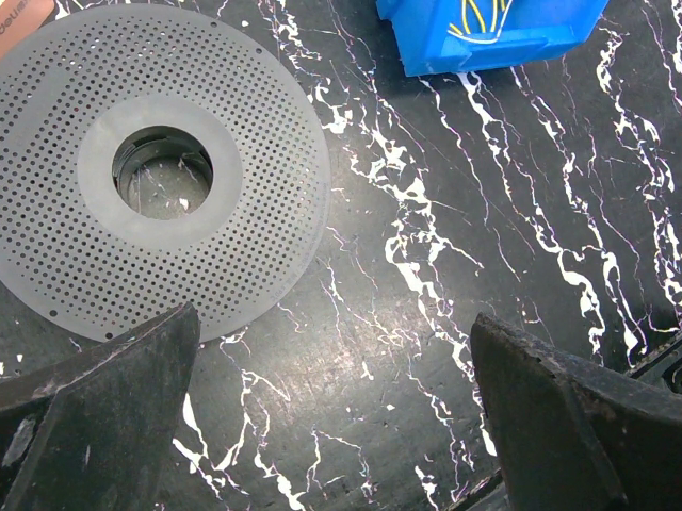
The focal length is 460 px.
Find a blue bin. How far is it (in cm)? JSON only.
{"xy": [448, 42], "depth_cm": 33.3}
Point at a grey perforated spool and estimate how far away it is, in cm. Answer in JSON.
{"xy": [128, 68], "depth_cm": 25.9}
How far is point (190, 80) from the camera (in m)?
0.269
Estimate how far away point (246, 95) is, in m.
0.278
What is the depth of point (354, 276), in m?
0.360
